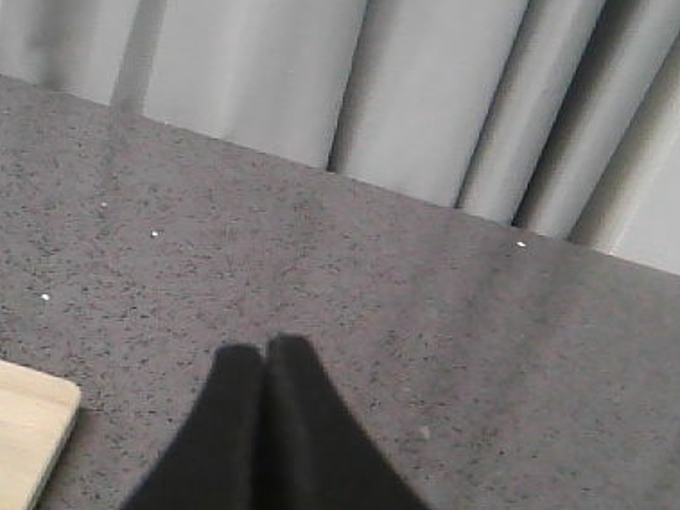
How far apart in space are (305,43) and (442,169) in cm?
15.3

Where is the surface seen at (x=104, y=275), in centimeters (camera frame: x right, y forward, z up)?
(-13.9, 51.4, -1.2)

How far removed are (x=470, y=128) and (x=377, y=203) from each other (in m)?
0.095

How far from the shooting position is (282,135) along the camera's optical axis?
70.6cm

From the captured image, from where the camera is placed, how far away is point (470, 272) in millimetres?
654

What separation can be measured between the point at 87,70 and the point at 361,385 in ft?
1.210

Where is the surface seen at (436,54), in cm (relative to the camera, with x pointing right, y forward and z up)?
(7.5, 67.5, 15.5)

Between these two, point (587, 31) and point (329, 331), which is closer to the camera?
point (329, 331)

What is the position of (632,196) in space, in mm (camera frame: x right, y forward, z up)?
(234, 729, 48)

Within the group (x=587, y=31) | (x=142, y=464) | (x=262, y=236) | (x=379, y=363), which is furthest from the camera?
(x=587, y=31)

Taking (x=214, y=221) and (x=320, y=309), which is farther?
(x=214, y=221)

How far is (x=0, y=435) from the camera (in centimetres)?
37.2

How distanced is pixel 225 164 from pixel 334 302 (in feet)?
0.561

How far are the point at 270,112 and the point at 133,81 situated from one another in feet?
0.395

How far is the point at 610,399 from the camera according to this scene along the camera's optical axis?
1.891ft

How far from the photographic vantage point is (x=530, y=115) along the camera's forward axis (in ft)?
2.282

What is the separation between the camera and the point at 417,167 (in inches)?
28.39

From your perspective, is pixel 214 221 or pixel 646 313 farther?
pixel 646 313

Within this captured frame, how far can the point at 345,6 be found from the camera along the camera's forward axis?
0.652 metres

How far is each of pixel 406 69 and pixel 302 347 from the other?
1.958 ft

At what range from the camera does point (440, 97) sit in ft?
2.263

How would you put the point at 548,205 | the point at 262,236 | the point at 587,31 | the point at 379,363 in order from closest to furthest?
the point at 379,363, the point at 262,236, the point at 587,31, the point at 548,205

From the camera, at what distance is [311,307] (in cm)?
55.4
